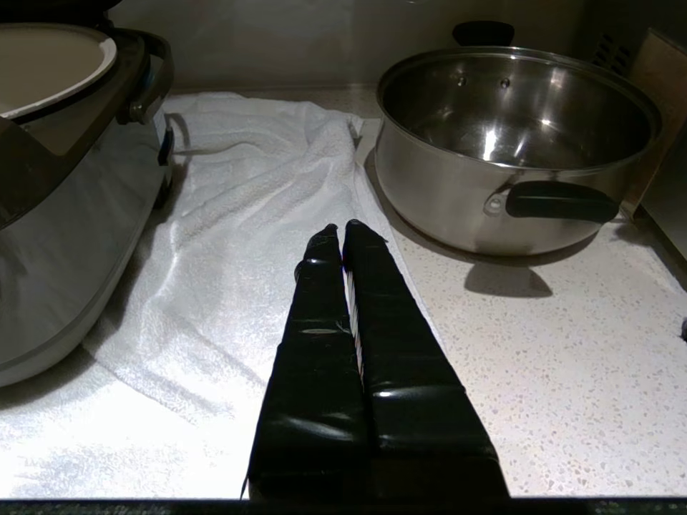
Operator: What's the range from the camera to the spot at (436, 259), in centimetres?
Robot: In this image, the depth of the spot at (436, 259) is roughly 44.9 centimetres.
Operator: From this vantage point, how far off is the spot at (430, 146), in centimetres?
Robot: The distance between the lens and the spot at (430, 146) is 38.5 centimetres.
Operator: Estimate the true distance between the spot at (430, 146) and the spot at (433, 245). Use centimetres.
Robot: The spot at (433, 245) lies at a distance from the spot at (430, 146) of about 11.2 centimetres.
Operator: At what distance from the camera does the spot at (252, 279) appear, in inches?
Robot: The z-distance from the camera to the spot at (252, 279) is 16.2 inches.
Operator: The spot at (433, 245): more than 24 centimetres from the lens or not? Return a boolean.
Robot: True
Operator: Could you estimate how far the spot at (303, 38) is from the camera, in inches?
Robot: The distance from the camera to the spot at (303, 38) is 23.4 inches.
